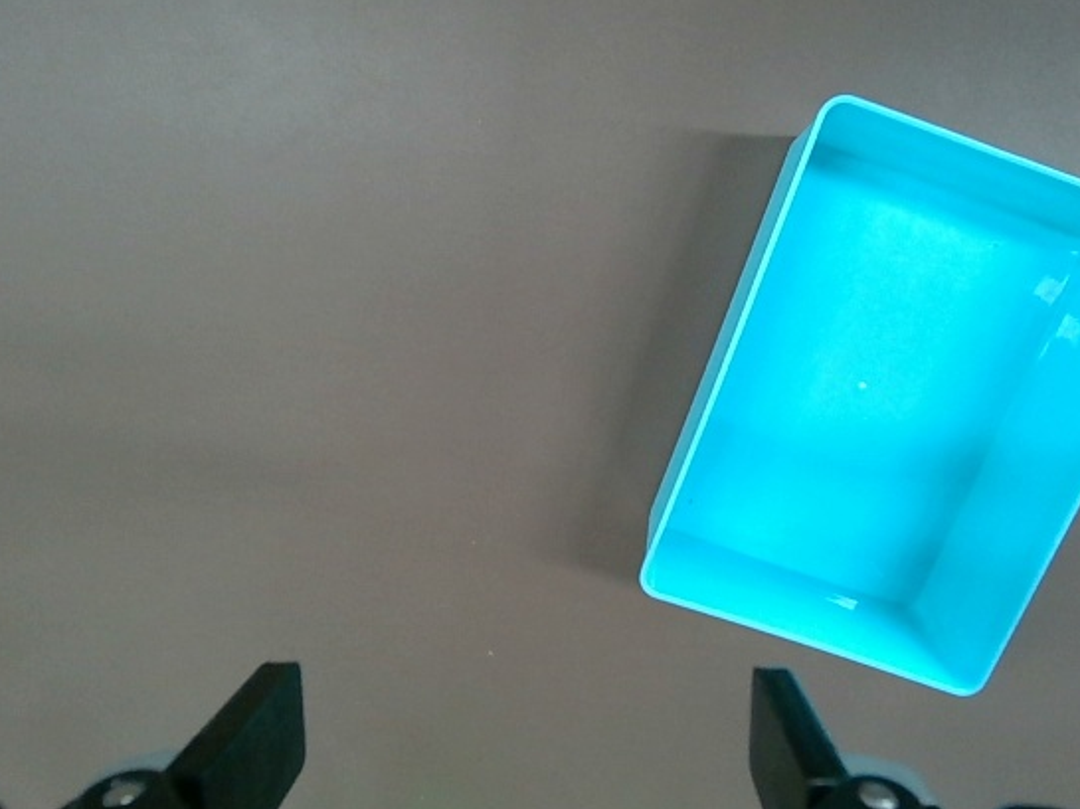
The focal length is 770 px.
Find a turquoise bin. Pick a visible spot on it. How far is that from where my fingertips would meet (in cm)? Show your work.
Where the fingertips would meet: at (533, 685), depth ≈ 16.4 cm
Turquoise bin: at (899, 406), depth ≈ 56.2 cm
Forward = object depth - fingertip depth = 56.2 - 16.4 = 39.8 cm
Right of the fingertips ≈ 24.2 cm
Down from the fingertips ≈ -6.0 cm
Straight-line distance = √(forward² + right² + down²) = √(39.8² + 24.2² + (-6.0)²) = 47.0 cm
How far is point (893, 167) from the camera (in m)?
0.514
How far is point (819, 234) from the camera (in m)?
0.536
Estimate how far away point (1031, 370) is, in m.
0.546
